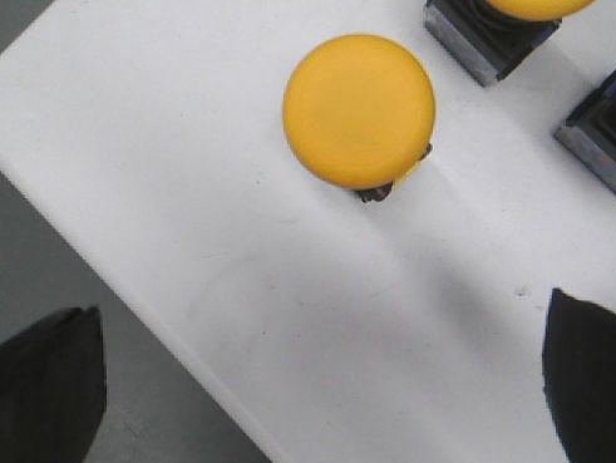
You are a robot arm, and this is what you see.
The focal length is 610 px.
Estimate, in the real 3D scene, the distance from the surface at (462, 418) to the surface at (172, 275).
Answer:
The distance is about 116 millimetres.
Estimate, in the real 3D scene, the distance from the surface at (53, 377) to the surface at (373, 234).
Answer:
The distance is about 151 millimetres.
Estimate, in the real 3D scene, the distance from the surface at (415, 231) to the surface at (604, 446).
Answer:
The distance is about 139 millimetres.
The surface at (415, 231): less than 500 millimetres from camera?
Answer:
yes
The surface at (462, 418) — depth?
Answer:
220 millimetres, roughly.
